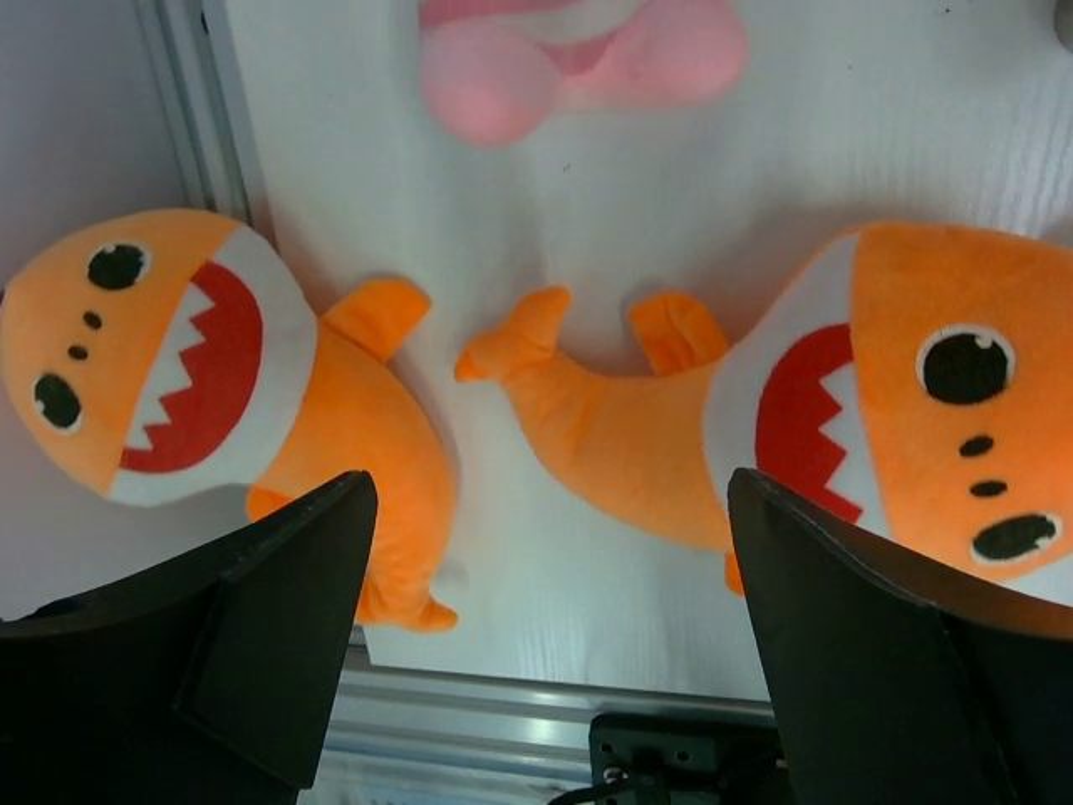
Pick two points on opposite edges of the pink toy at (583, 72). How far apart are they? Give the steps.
Real span ≈ 9.1 cm
Edge pixels: (421, 72), (740, 72)
Span in pixels = 740 − 421 = 319 px
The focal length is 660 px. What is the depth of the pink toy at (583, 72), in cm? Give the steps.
Distance = focal length × real span ÷ span in pixels = 660 × 9.1 ÷ 319 = 18.8 cm
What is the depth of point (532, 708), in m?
0.36
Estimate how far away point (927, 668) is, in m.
0.07
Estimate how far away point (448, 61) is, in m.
0.18
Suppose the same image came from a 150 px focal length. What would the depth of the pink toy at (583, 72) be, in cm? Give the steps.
Distance = focal length × real span ÷ span in pixels = 150 × 9.1 ÷ 319 = 4.3 cm
